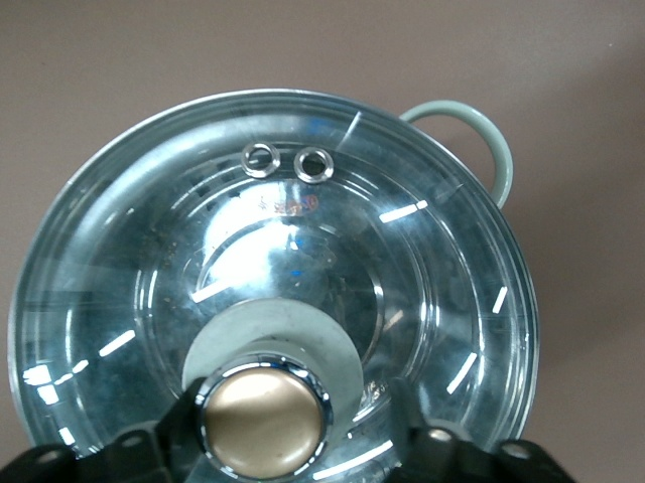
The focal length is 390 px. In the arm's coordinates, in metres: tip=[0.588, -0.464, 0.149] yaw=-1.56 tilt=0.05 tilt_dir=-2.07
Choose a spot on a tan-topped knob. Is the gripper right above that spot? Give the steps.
Tan-topped knob: at (265, 422)
Going straight down, the gripper lands at: (301, 393)
Error right in the image ~ -0.010 m
Error up in the image ~ 0.010 m (measured in the arm's xy plane; from this camera angle, the point appears below the landing spot)
Image right, in the arm's axes = (cos(yaw), sin(yaw)) = (cos(-1.56), sin(-1.56)) = (0.011, -1.000)
Image up, in the arm's axes = (-sin(yaw), cos(yaw)) = (1.000, 0.011)
Move = error right * image right + error up * image up = -0.010 * (0.011, -1.000) + 0.010 * (1.000, 0.011) = (0.010, 0.010) m
Target = tip + move = (0.588, -0.464) + (0.010, 0.010) = (0.598, -0.454) m
Distance to move = sqrt(0.010**2 + 0.010**2) = 0.014 m
Lined up (within 0.02 m)? 0.014 < 0.02, so yes
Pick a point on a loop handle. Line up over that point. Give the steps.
Loop handle: at (485, 133)
Going straight down, the gripper lands at: (301, 393)
Error right in the image ~ 0.107 m
Error up in the image ~ 0.119 m
Image right, in the arm's axes = (cos(yaw), sin(yaw)) = (cos(-1.56), sin(-1.56)) = (0.011, -1.000)
Image up, in the arm's axes = (-sin(yaw), cos(yaw)) = (1.000, 0.011)
Move = error right * image right + error up * image up = 0.107 * (0.011, -1.000) + 0.119 * (1.000, 0.011) = (0.120, -0.106) m
Target = tip + move = (0.588, -0.464) + (0.120, -0.106) = (0.708, -0.570) m
Distance to move = sqrt(0.120**2 + (-0.106)**2) = 0.160 m
Lined up before moving (within 0.02 m)? 0.160 >= 0.02, so no
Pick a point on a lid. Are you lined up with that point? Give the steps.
Lid: at (302, 231)
Going straight down, the gripper lands at: (301, 393)
Error right in the image ~ 0.002 m
Error up in the image ~ 0.066 m
Image right, in the arm's axes = (cos(yaw), sin(yaw)) = (cos(-1.56), sin(-1.56)) = (0.011, -1.000)
Image up, in the arm's axes = (-sin(yaw), cos(yaw)) = (1.000, 0.011)
Move = error right * image right + error up * image up = 0.002 * (0.011, -1.000) + 0.066 * (1.000, 0.011) = (0.066, -0.001) m
Target = tip + move = (0.588, -0.464) + (0.066, -0.001) = (0.654, -0.465) m
Distance to move = sqrt(0.066**2 + (-0.001)**2) = 0.066 m
Lined up (within 0.02 m)? 0.066 >= 0.02, so no
